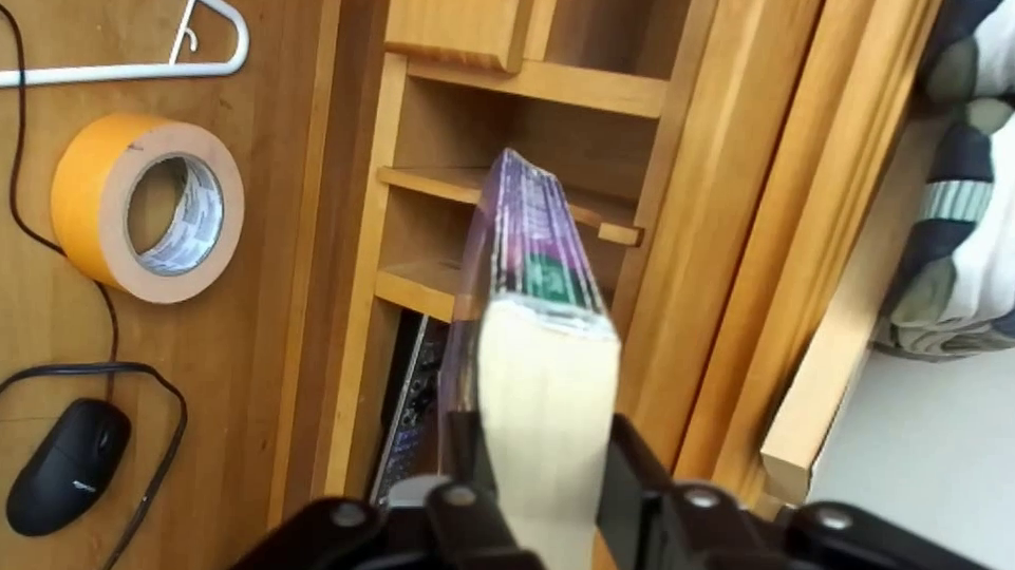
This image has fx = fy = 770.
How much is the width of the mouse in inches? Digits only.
2.1

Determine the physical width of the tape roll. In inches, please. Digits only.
4.8

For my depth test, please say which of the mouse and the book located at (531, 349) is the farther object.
mouse

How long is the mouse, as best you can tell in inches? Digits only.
4.2

